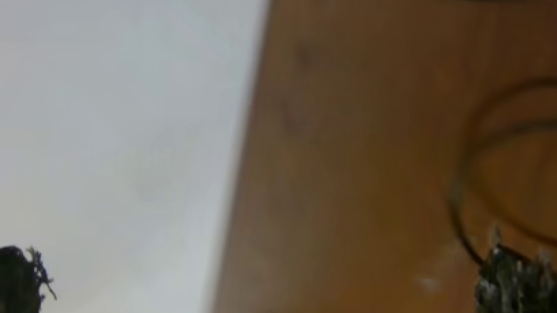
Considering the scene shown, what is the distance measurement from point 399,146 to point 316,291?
10.51 inches

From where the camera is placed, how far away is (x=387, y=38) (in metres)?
0.35

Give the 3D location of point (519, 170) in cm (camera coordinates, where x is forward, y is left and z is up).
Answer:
(28.6, -15.0, -0.8)

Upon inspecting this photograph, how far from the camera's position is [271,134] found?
547 mm

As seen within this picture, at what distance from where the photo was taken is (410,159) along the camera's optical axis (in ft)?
1.19

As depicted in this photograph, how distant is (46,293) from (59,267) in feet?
0.23

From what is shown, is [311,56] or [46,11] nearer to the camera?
[46,11]

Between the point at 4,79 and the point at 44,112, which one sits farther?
the point at 44,112

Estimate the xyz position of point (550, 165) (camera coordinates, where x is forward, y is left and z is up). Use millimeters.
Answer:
(269, -158, -5)

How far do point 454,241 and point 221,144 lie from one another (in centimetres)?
35.1

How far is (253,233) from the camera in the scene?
0.69m

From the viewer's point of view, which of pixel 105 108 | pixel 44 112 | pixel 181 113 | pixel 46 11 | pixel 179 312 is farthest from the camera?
pixel 179 312

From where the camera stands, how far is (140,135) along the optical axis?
52.4 cm

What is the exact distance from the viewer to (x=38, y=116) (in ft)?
1.42

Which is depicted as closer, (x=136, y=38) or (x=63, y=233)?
(x=136, y=38)

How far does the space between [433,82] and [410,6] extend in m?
0.06

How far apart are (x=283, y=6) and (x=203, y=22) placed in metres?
0.09

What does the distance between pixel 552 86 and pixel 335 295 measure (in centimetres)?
34.8

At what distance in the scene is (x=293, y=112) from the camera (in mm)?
494

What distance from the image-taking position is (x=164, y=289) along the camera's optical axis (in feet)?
2.81

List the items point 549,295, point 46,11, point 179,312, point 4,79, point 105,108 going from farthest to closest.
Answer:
1. point 179,312
2. point 105,108
3. point 4,79
4. point 46,11
5. point 549,295

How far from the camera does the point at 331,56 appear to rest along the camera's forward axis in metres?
0.41

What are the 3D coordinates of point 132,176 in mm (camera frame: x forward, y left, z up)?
(571, 192, -26)
